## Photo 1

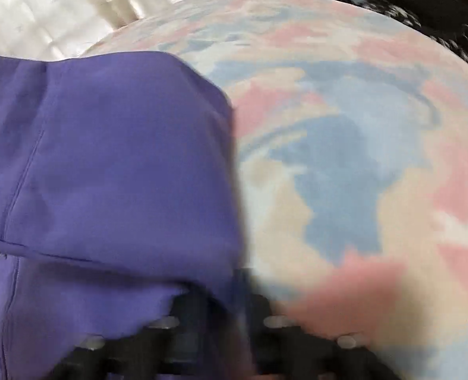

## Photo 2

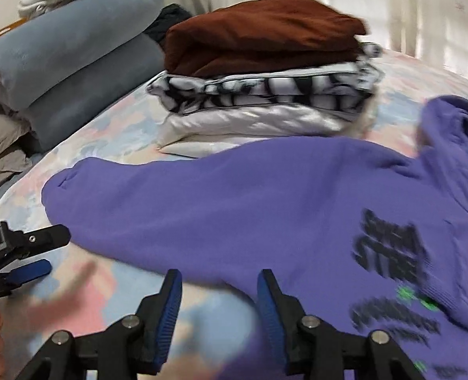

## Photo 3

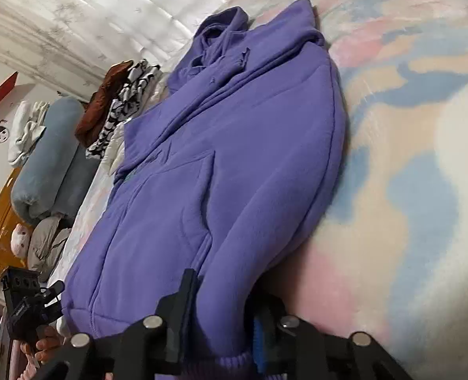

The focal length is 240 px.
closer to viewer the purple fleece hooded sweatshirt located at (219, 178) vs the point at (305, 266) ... the point at (305, 266)
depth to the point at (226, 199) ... 15.9 cm
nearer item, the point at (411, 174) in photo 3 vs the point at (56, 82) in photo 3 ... the point at (411, 174) in photo 3
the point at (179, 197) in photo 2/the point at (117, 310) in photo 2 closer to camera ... the point at (117, 310) in photo 2
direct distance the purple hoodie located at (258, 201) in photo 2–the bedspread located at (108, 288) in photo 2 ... 16.6 cm
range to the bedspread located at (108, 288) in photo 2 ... 18.7 cm
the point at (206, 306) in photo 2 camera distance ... 17.2 cm
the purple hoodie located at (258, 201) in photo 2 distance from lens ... 23.4 cm
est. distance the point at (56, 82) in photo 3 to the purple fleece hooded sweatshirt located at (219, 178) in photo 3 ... 202.6 cm
